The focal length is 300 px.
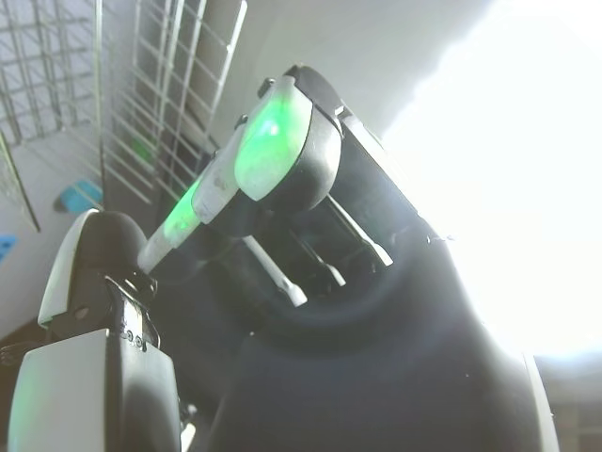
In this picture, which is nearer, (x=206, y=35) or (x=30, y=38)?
(x=30, y=38)

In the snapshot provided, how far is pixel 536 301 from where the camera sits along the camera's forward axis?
1.555 ft

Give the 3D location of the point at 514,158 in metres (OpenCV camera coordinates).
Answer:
(0.225, -0.087, 0.349)

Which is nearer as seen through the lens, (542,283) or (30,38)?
(30,38)

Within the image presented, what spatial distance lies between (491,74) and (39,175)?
0.473 metres

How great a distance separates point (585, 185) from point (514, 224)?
87 millimetres

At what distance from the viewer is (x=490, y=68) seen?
0.985 ft

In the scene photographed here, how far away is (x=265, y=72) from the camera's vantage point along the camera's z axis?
0.372m

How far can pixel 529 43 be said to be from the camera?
10.99 inches

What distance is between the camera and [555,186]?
0.356 metres

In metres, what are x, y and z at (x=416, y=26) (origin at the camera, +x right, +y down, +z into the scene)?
(0.095, -0.202, 0.295)

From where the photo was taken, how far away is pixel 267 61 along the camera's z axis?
1.192 feet

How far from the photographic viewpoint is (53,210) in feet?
1.176

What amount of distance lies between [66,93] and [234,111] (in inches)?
7.63

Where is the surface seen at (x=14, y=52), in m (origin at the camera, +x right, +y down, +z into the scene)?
(-0.223, -0.134, 0.215)

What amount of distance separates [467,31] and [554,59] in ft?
0.282

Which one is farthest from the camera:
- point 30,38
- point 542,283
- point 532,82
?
point 542,283

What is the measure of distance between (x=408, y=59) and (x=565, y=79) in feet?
0.494

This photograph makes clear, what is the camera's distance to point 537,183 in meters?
0.359

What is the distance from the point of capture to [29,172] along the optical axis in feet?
0.981

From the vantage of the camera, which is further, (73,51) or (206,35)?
(206,35)

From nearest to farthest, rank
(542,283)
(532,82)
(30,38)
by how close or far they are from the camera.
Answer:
(30,38)
(532,82)
(542,283)

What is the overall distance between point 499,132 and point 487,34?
101mm
